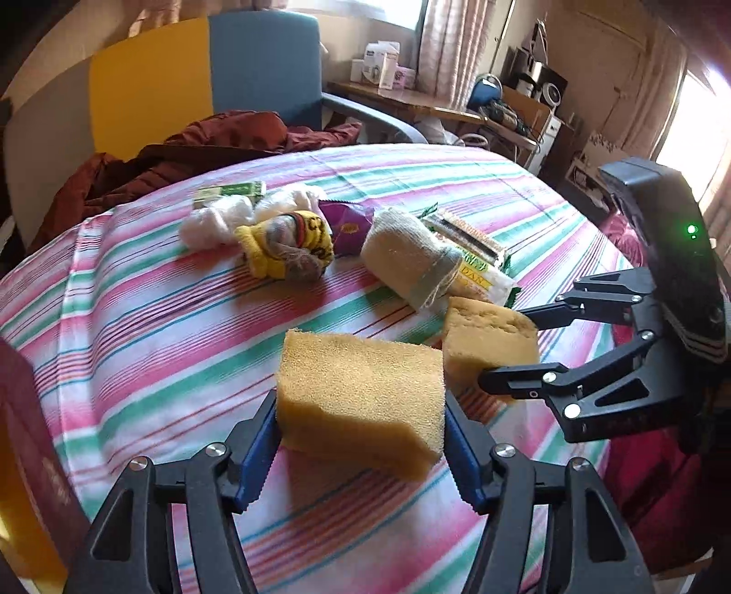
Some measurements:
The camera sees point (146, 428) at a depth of 12.5 centimeters.
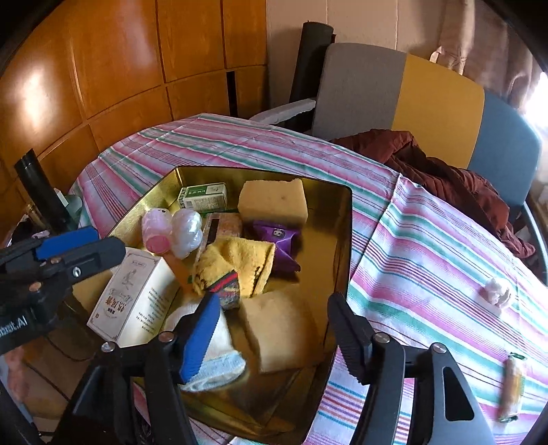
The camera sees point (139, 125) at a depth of 67.1 centimeters.
